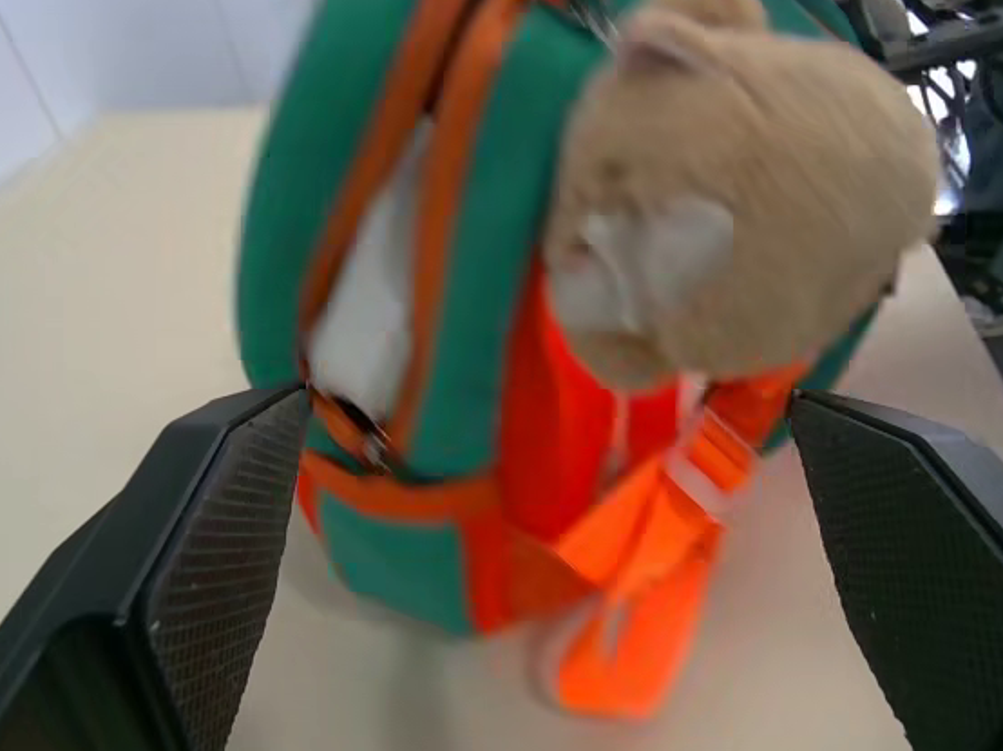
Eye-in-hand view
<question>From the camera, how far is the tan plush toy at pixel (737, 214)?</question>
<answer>About 0.119 meters.</answer>
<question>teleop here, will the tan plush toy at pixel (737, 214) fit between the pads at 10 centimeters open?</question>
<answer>Yes.</answer>
